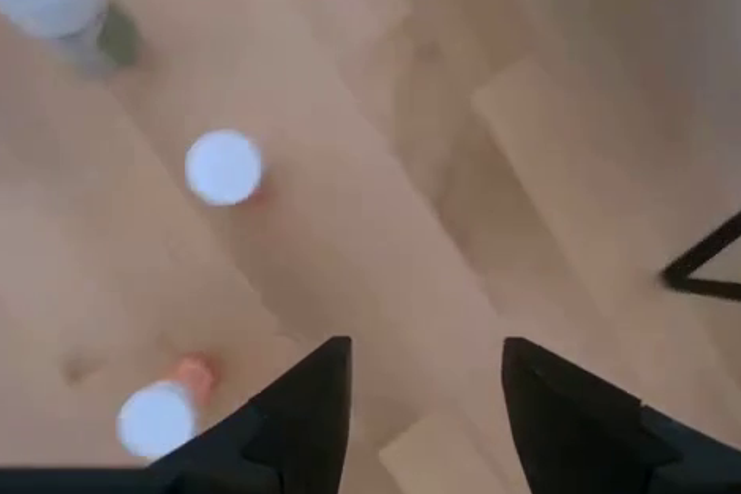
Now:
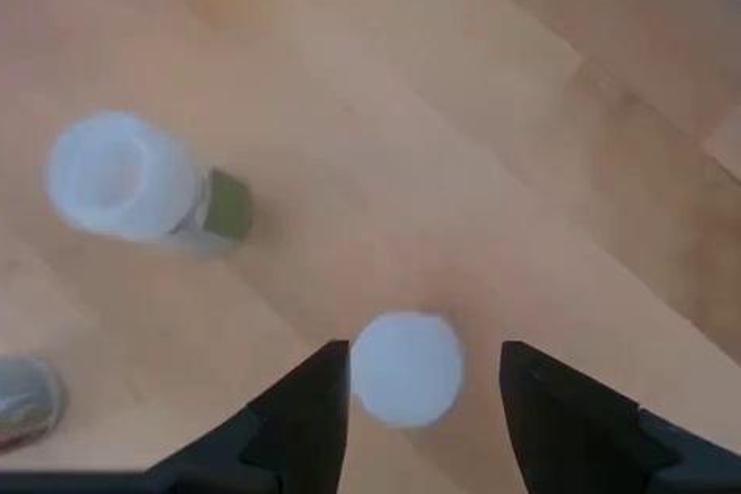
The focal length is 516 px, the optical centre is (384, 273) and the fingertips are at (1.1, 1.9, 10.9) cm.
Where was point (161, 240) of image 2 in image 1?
[55, 41]
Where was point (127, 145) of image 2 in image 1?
out of view
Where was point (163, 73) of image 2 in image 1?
out of view
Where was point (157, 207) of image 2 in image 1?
[65, 11]
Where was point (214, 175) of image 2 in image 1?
[110, 6]
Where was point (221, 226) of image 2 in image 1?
[110, 48]
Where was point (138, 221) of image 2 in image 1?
[41, 18]
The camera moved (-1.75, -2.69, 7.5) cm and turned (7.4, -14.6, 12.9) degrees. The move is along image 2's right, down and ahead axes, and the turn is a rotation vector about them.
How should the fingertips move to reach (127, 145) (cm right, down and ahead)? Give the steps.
Match in image 1: out of view, so can't triangulate
Estimated depth ≈ 12.6 cm
Right of the camera = (x - centre x) * depth / focal length = (127 - 384) * 12.6 / 516 = -6.3 cm
Down from the camera = (y - centre y) * depth / focal length = (145 - 273) * 12.6 / 516 = -3.1 cm
Offset = (right, down, depth) - fingertips = (-6.3, -3.1, 12.6) - (1.1, 1.9, 10.9) = (-7.4, -5.0, 1.7) cm
Would closing now pinch that exact spot? no
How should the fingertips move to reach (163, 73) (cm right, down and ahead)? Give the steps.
Match in image 1: out of view, so can't triangulate
Estimated depth ≈ 19.1 cm
Right of the camera = (x - centre x) * depth / focal length = (163 - 384) * 19.1 / 516 = -8.2 cm
Down from the camera = (y - centre y) * depth / focal length = (73 - 273) * 19.1 / 516 = -7.4 cm
Offset = (right, down, depth) - fingertips = (-8.2, -7.4, 19.1) - (1.1, 1.9, 10.9) = (-9.3, -9.3, 8.2) cm
Would closing now pinch that exact spot? no
